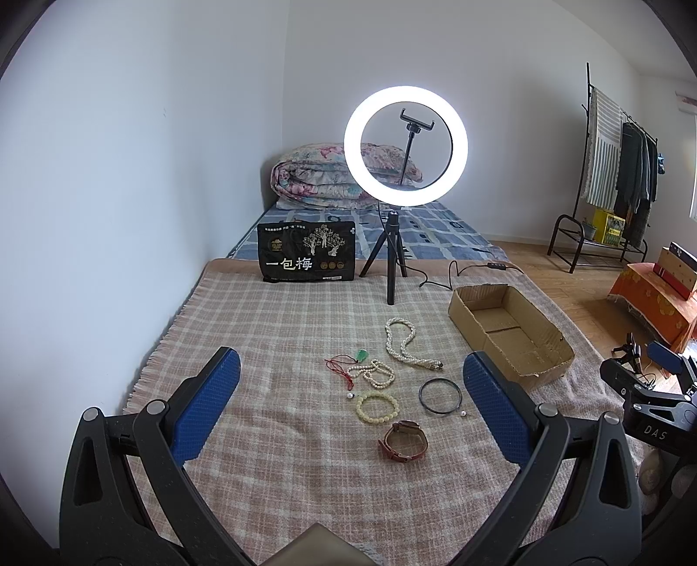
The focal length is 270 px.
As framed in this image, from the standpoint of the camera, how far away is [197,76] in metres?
0.458

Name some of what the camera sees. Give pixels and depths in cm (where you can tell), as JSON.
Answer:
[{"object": "lit ring light", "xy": [405, 146]}, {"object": "brown-strap watch", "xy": [403, 441], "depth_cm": 30.1}, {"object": "black printed bag", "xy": [307, 253], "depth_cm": 62.7}, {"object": "thin pearl strand", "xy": [377, 375]}, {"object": "thick pearl necklace", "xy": [403, 344]}, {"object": "yellow bead bracelet", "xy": [377, 406]}]

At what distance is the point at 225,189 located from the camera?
77.7 cm

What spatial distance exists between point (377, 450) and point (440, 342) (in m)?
0.250

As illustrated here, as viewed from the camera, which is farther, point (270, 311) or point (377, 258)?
point (377, 258)

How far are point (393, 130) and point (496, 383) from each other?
70.05 inches

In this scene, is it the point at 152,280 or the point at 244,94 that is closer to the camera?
the point at 152,280

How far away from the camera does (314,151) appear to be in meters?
1.151

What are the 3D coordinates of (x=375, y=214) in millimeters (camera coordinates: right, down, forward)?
(124, -288, 1246)

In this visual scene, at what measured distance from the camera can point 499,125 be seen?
1488 mm

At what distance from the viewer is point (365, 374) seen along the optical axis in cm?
40.7

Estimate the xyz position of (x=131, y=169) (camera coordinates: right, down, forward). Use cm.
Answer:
(-38.3, -18.5, 32.6)

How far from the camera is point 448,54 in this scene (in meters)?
1.251

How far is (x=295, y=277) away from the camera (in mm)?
639

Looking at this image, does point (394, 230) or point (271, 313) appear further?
point (394, 230)

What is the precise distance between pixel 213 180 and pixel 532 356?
2.972 feet

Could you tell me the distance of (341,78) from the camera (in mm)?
1361

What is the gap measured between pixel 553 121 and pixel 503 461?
236.2 centimetres
